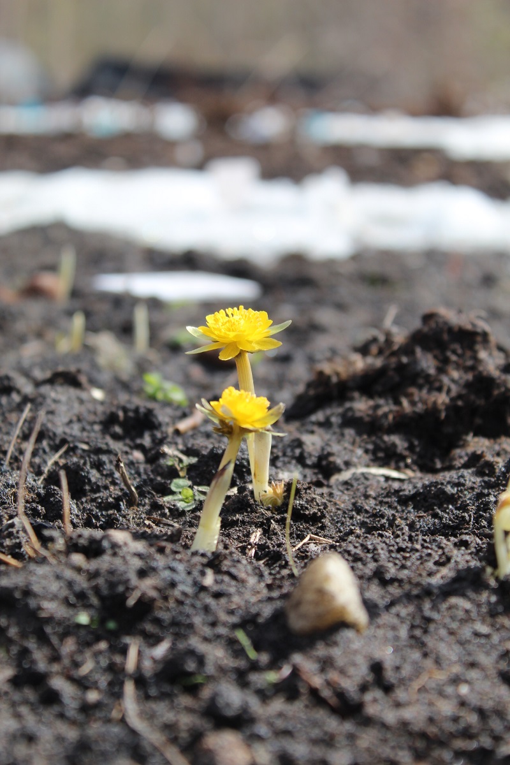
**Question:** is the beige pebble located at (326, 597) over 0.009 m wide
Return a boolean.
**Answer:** true

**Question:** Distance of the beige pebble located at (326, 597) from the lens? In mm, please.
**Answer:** 263 mm

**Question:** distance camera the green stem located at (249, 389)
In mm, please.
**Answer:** 309 mm

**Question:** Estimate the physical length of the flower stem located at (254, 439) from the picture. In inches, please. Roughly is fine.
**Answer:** 2 in

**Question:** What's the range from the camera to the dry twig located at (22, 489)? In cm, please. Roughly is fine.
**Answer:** 32 cm

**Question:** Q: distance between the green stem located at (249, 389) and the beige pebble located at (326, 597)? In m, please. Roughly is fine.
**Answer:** 0.07 m

